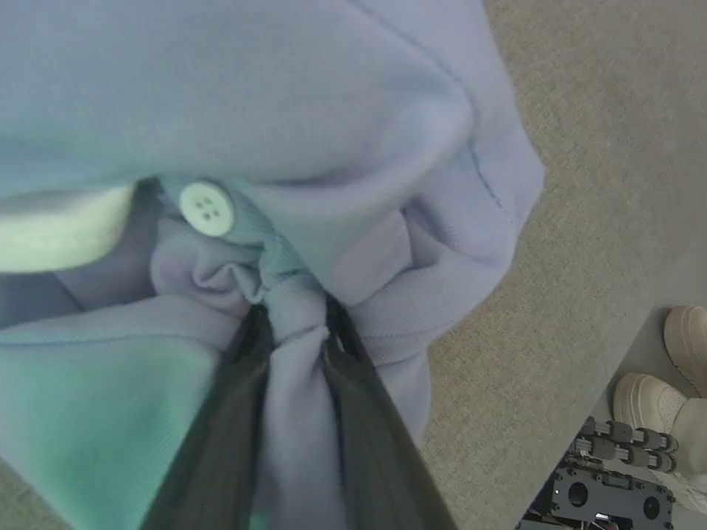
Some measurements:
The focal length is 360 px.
The spot at [523, 447] appears at a camera distance of 0.168 m.
Comparing how far the spot at [570, 398] and the spot at [570, 55] are from the camera, the farther is the spot at [570, 55].
From the lens, the spot at [534, 83] is about 0.197 m away.
The distance from the camera to the spot at [589, 380] is 0.187 m.
The estimated depth of the spot at [494, 438] from the camera is 0.160 m.
The distance between the lens and the spot at [541, 278] is 0.178 m.
The 3D distance between the spot at [570, 55] and the spot at [589, 380] comes to 0.179 m.
